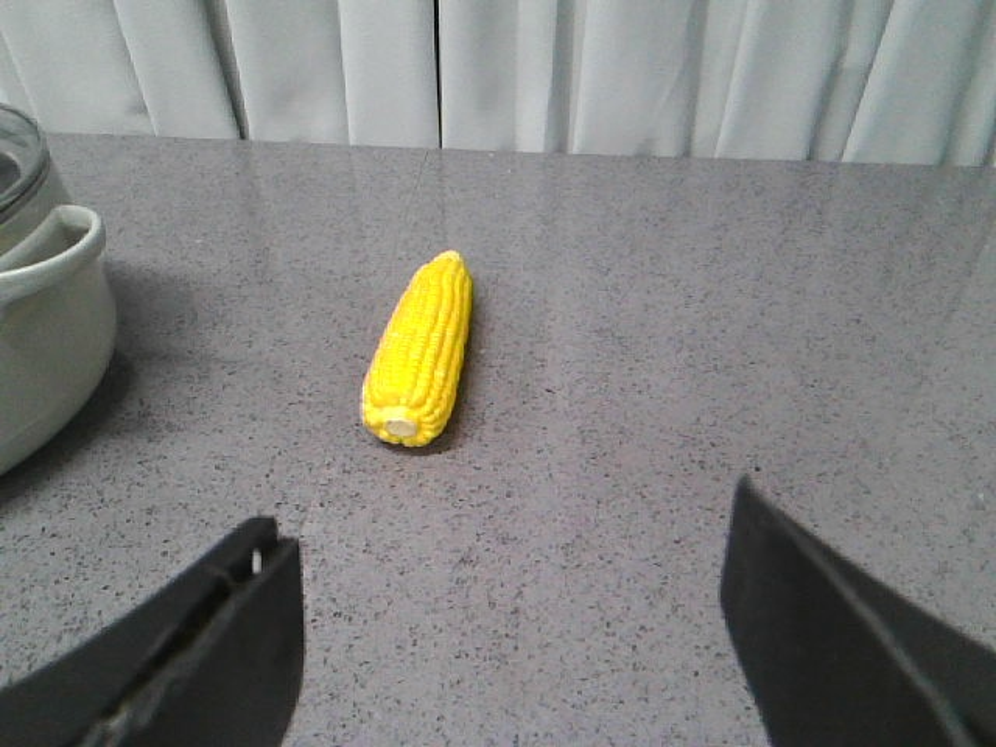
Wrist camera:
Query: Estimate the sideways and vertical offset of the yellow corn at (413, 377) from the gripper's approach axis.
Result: 4.8 cm to the left, 8.3 cm down.
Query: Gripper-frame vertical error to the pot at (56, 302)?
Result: 4.0 cm down.
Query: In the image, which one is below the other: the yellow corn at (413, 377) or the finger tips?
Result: The finger tips.
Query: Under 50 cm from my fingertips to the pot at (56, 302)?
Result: Yes.
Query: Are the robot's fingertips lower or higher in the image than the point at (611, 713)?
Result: Higher.
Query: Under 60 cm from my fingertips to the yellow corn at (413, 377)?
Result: Yes.
